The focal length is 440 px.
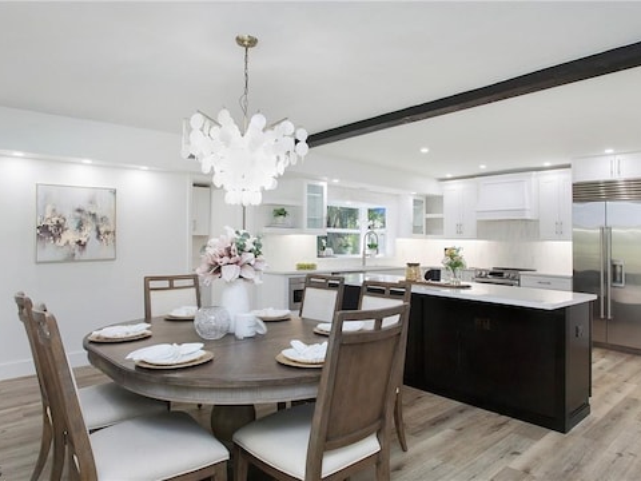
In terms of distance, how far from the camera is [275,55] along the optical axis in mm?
2666

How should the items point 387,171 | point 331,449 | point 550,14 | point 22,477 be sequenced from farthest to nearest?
point 387,171
point 22,477
point 550,14
point 331,449

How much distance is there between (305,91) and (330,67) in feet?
1.67

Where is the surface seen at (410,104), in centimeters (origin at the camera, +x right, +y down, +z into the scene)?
(74, -110, 351)

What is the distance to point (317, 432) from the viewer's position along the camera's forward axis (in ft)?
5.21

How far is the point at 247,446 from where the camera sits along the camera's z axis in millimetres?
1846

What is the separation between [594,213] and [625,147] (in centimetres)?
83

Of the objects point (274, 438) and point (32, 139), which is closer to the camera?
point (274, 438)

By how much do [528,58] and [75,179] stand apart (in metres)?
4.15

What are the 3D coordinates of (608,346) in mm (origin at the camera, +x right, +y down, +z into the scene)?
(3430, 1265, 5007)

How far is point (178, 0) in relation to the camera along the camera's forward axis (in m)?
2.11

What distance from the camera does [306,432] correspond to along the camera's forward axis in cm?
186

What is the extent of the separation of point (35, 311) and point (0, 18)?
1630 mm

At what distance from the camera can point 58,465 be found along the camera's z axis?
197 cm

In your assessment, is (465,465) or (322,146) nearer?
(465,465)

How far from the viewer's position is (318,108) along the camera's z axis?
3.72 m

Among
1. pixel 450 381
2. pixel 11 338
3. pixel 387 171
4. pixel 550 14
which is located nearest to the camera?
pixel 550 14

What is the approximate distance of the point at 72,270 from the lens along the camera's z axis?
14.7 feet

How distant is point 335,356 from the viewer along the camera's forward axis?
61.2 inches

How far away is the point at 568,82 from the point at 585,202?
308 cm

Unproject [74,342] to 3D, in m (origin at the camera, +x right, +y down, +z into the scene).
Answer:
(-2.42, 1.01, 4.50)

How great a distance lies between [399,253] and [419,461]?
533 cm

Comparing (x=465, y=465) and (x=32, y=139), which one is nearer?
(x=465, y=465)
